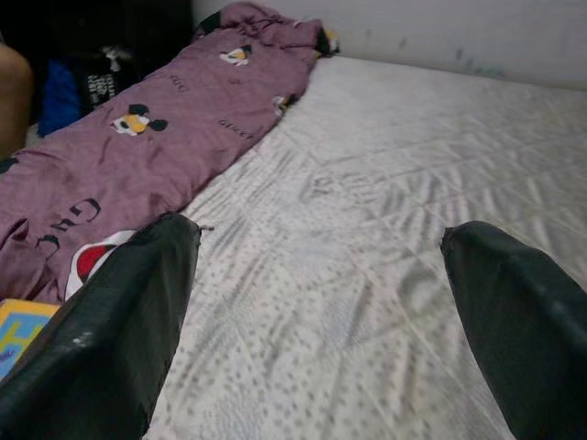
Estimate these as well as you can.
distant one of the spot at column 304, row 74, the spot at column 572, row 281 - The spot at column 304, row 74
the spot at column 306, row 347 depth (from camera) - 44.2 cm
the spot at column 312, row 412 depth (from camera) - 38.5 cm
